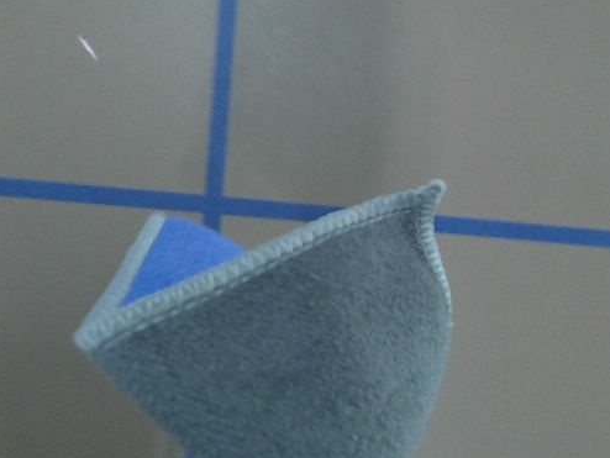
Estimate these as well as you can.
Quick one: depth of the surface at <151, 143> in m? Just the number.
0.310
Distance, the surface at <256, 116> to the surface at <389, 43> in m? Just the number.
0.087
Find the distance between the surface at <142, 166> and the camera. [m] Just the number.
0.309
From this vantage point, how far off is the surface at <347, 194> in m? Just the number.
0.319
